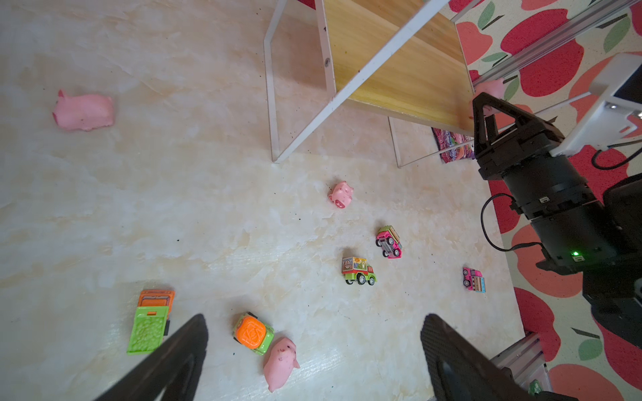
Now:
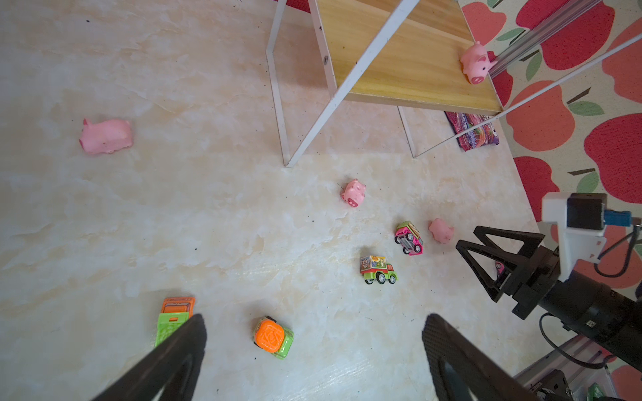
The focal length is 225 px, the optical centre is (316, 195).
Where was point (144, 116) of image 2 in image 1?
[128, 94]
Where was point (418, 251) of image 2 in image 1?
[397, 255]
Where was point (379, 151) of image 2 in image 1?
[368, 155]
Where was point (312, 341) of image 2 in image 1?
[291, 337]
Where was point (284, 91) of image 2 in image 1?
[279, 85]
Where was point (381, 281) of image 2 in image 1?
[361, 282]
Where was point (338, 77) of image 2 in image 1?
[339, 81]
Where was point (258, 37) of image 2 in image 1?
[256, 25]
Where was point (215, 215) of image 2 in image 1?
[201, 206]
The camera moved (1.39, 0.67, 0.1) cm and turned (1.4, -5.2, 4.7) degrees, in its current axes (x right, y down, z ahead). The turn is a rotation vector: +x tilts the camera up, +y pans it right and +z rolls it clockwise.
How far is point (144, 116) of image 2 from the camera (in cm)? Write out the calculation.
Same point in image 1: (128, 94)
Lens distortion: small, but non-square pixels can throw off triangulation
Depth ≈ 28.6 cm
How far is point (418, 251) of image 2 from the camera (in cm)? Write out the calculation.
Same point in image 1: (397, 255)
Lens distortion: small
Without the rotation = (397, 255) rotated by (-1.4, 5.2, -4.7) degrees = (427, 255)
Shift in x = 427 − 418 = 9 px, too small to triangulate
Depth ≈ 37.1 cm
